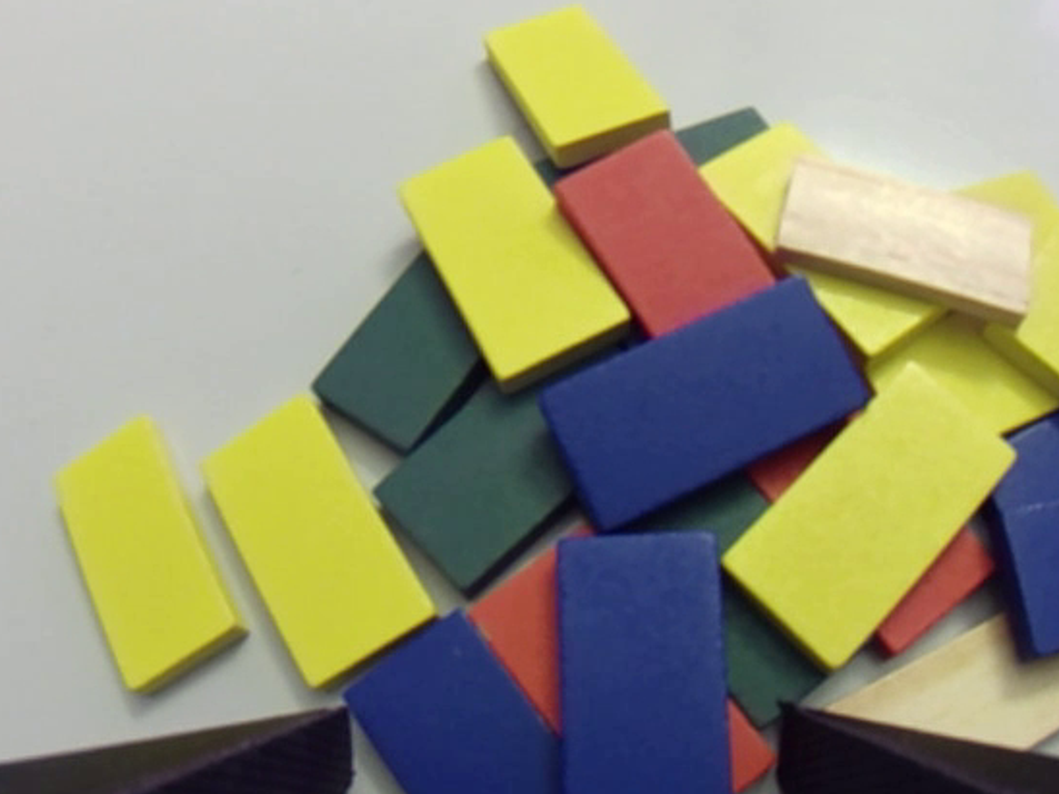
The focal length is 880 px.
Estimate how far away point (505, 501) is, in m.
0.124
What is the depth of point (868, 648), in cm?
11.7
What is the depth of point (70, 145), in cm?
16.7
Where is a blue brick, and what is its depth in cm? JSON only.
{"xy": [642, 690], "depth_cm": 11.0}
